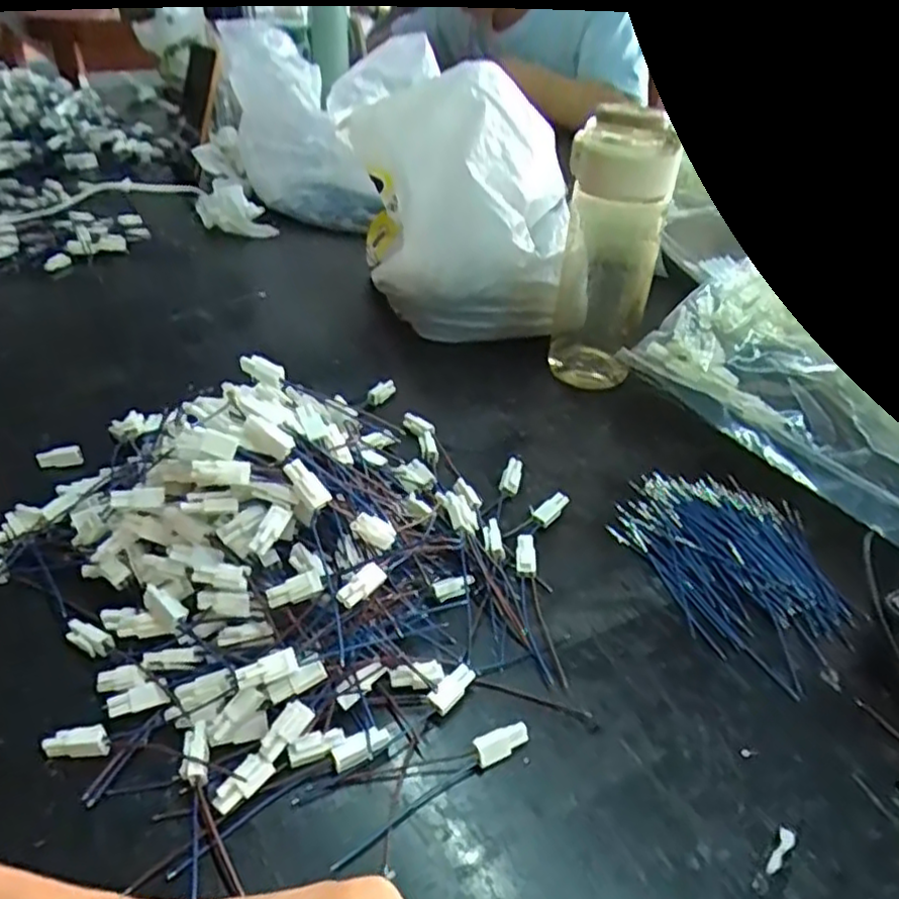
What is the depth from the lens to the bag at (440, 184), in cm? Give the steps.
Edge pixels: (461, 62), (461, 343)
Physical span across the line of sight ~ 23.7 cm
Apparent span = 343 - 62 = 281 px
Focal length ~ 700 px
Depth = focal length * physical span / apparent span = 700 * 23.7 / 281 = 59.0 cm
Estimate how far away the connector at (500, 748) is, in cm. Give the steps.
Edge pixels: (477, 755), (528, 732)
Physical span across the line of sight ~ 2.5 cm
Apparent span = sqrt((528 - 477)**2 + (755 - 732)**2) = 56 px
Depth = focal length * physical span / apparent span = 700 * 2.5 / 56 = 31.2 cm
